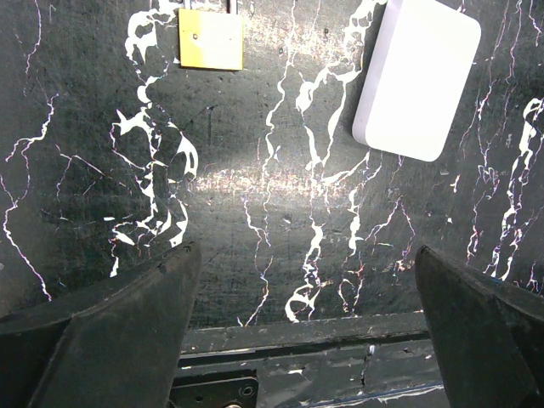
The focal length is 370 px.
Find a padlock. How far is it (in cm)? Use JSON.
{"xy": [209, 30], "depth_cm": 21.3}
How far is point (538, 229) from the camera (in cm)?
38.5
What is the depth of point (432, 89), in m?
0.260
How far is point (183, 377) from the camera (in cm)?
29.7
